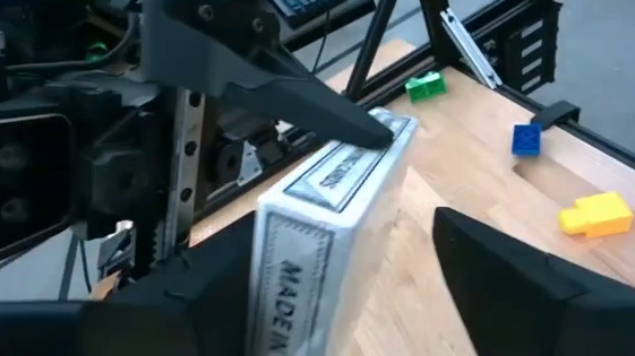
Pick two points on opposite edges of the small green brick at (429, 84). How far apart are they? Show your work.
Real size ≈ 6.1 cm
Opposite edges: (408, 92), (443, 80)
Size in pixels = √((443 - 408)² + (92 - 80)²) = 37 px
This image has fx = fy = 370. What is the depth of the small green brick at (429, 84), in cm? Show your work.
Depth = focal length × real size / size in pixels = 370 × 6.1 / 37 = 61.0 cm
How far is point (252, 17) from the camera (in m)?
0.138
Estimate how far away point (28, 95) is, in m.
0.122
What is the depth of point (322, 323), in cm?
7.3
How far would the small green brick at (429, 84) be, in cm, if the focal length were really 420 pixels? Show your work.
Depth = focal length × real size / size in pixels = 420 × 6.1 / 37 = 69.2 cm
